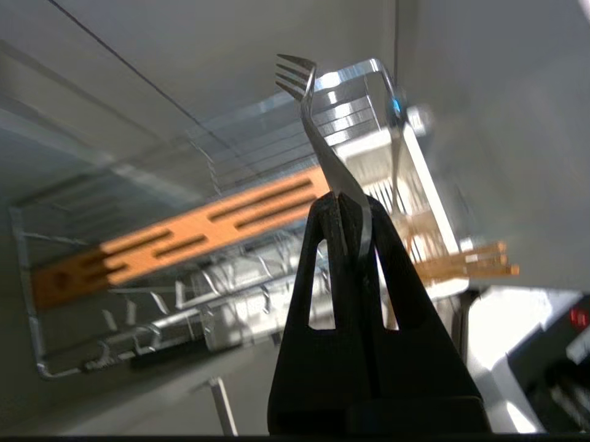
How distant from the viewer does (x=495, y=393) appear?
0.614 meters

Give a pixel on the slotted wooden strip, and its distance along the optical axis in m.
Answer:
(196,231), 0.402 m

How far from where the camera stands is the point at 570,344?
1.975 ft

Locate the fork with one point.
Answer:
(314, 129)

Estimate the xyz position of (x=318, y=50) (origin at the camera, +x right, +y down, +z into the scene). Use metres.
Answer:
(0.030, -0.219, 0.514)

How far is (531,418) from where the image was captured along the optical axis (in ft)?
1.974

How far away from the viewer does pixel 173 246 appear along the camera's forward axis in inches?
16.08

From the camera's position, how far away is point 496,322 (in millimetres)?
620

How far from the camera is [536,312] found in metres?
0.609

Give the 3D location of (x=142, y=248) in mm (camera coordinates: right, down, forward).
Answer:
(-158, 29, 423)

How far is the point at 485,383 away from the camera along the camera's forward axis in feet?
2.034

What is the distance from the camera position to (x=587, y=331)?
599mm
